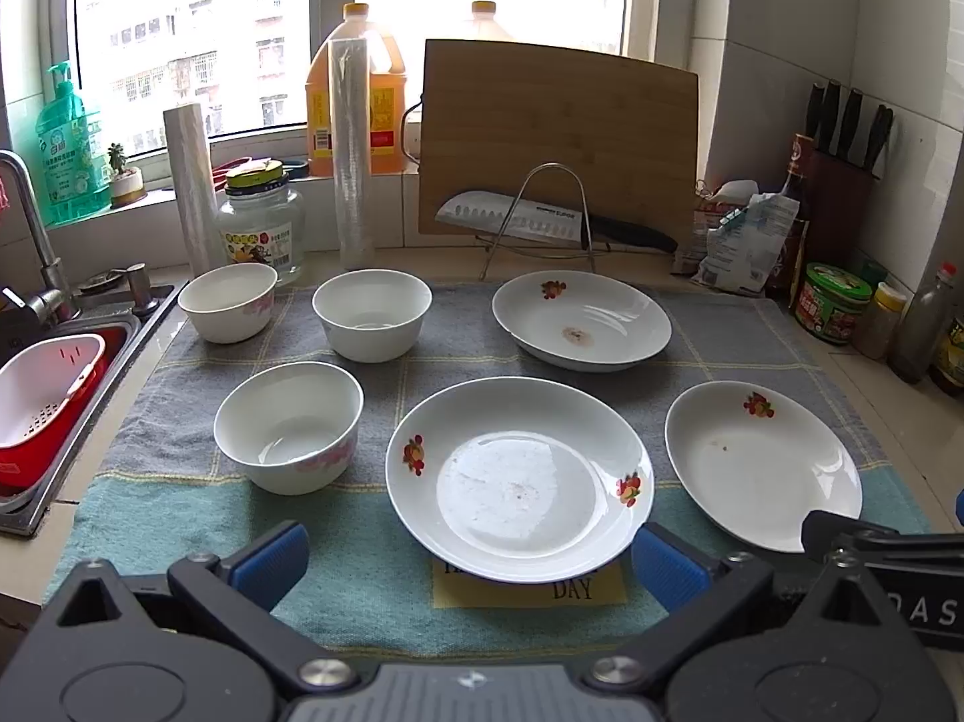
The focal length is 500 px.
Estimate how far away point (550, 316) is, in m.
0.51
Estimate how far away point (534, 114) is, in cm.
50.9
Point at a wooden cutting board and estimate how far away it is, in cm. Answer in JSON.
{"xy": [504, 109], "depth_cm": 50.5}
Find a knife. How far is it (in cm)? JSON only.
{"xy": [849, 121], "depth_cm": 47.1}
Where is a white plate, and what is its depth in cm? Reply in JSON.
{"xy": [512, 477], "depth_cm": 34.3}
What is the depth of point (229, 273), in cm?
49.2
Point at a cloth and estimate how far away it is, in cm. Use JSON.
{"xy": [163, 497], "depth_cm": 31.7}
